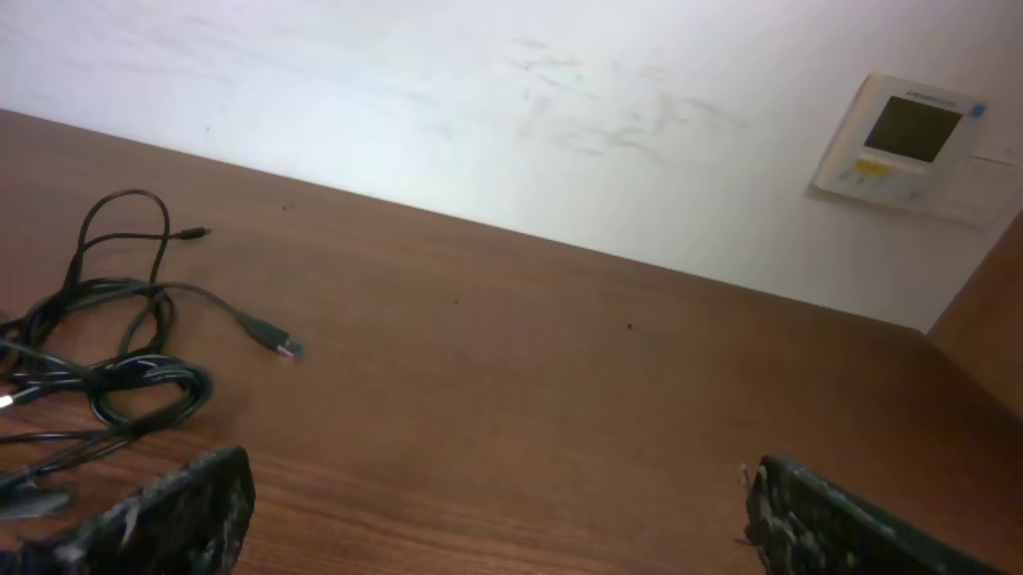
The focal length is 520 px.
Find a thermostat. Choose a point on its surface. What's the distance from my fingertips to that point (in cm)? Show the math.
Where the fingertips would meet: at (505, 477), depth: about 9.5 cm
Thermostat: at (903, 141), depth: about 54.4 cm
Ahead = object depth - fingertip depth = 54.4 - 9.5 = 44.9 cm
Right of the fingertips: about 42.0 cm
Down from the fingertips: about -18.9 cm
Total distance = sqrt(ahead^2 + right^2 + down^2) = sqrt(44.9^2 + 42.0^2 + (-18.9)^2) = 64.3 cm
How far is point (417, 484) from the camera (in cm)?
28.9
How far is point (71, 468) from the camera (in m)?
0.251
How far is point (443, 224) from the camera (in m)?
0.598
